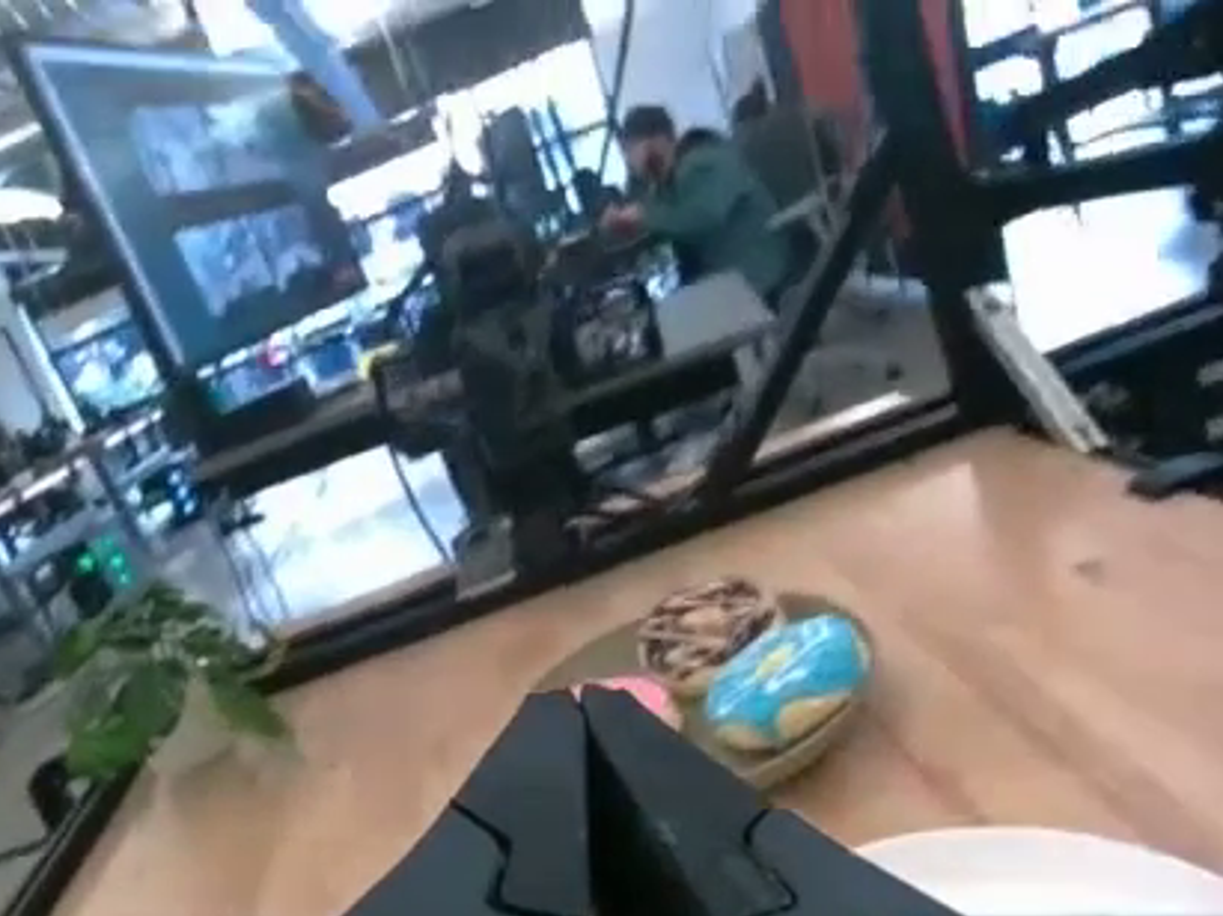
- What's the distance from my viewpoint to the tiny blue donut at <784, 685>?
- About 460 mm.
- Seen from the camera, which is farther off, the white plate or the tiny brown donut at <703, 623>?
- The tiny brown donut.
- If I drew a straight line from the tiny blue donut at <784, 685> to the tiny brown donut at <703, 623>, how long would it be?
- About 103 mm.
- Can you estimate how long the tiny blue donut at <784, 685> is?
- About 87 mm.
